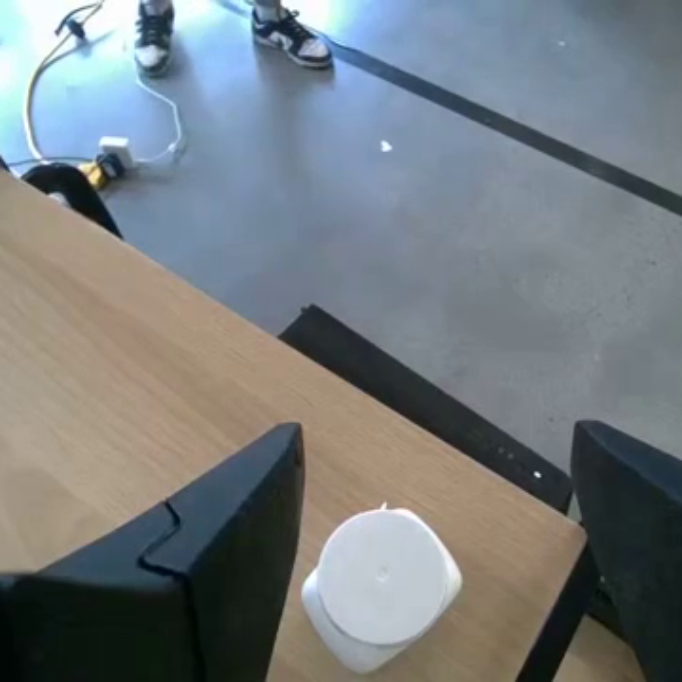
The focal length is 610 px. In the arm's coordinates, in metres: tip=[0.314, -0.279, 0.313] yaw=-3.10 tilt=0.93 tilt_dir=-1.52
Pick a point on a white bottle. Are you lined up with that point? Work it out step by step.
White bottle: pixel (383, 584)
Spot straight below the gripper: (427, 562)
Offset right in the picture: about -0.013 m
Offset up in the picture: about -0.006 m
Picture right, in the arm's axes = (cos(yaw), sin(yaw)) = (cos(-3.10), sin(-3.10)) = (-0.999, -0.042)
Picture up, in the arm's axes = (-sin(yaw), cos(yaw)) = (0.042, -0.999)
Move = offset right * picture right + offset up * picture up = -0.013 * (-0.999, -0.042) + (-0.006) * (0.042, -0.999) = (0.013, 0.007) m
Target = tip + move = (0.314, -0.279) + (0.013, 0.007) = (0.327, -0.272) m
Length of the move = sqrt(0.013^2 + 0.007^2) = 0.015 m
Lined up (within 0.02 m)? 0.015 < 0.02, so yes
